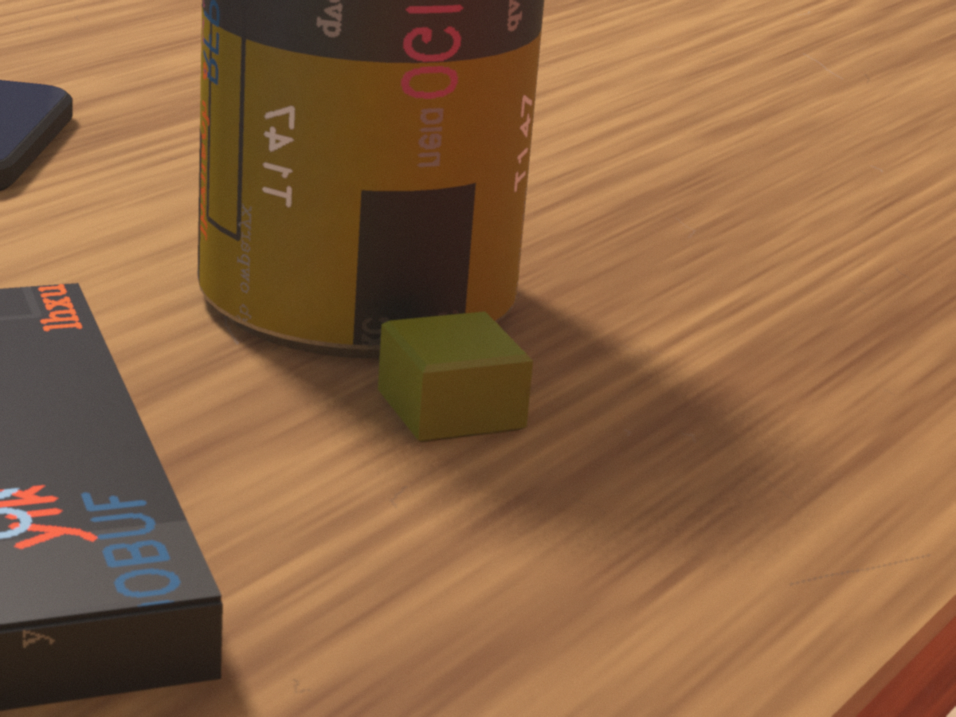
Is it the case that pixel <540, 56> is closer to the camera than pixel <21, 451>?
A) No
B) Yes
A

How far off is the block @ <454, 376> from whoever took this picture?
A) 10.5 centimetres
B) 73.7 centimetres
C) 38.5 centimetres
D) 20.1 centimetres
C

Distance from the block @ <454, 376> to pixel <21, 451>?
A) 8.8 centimetres
B) 17.0 centimetres
A

